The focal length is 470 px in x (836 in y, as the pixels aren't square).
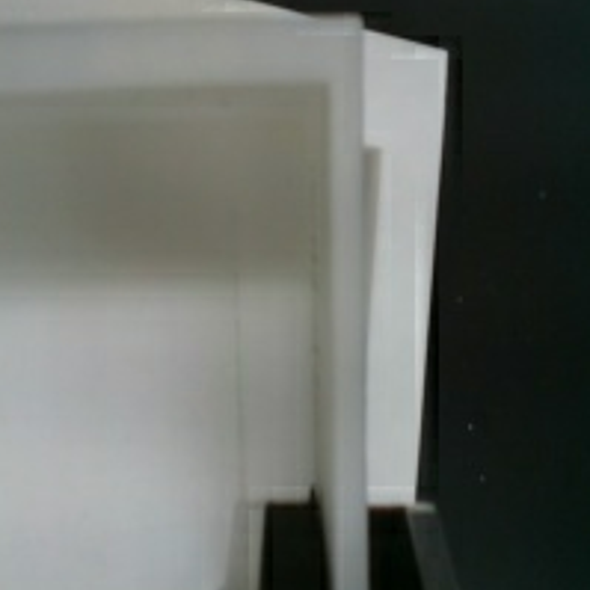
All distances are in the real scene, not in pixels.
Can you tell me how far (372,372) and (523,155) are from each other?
0.285 feet

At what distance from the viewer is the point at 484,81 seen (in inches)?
7.28

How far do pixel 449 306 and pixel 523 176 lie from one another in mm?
42

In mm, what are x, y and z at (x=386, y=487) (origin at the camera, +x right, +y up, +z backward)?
(31, -37, -160)

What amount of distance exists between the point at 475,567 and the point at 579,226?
9.1 cm

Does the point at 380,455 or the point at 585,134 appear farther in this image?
the point at 585,134

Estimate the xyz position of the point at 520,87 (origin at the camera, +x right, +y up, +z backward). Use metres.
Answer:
(0.090, 0.047, -0.187)

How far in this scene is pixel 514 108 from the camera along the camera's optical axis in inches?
7.36

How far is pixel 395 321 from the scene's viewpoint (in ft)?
0.51

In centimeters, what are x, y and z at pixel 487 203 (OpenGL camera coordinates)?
(7.8, 2.1, -18.8)

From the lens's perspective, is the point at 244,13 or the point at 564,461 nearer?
the point at 244,13

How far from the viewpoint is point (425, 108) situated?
0.15 m

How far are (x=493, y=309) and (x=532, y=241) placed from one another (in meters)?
0.02

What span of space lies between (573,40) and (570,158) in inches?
1.05

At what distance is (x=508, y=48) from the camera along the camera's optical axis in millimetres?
185

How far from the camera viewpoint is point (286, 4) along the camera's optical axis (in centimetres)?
17.5

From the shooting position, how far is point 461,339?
19.0 cm

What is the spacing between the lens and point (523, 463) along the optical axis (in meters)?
0.20

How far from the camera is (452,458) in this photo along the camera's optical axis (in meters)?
0.19

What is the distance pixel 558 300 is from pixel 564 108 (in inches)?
1.75

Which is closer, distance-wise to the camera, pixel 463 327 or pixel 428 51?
pixel 428 51
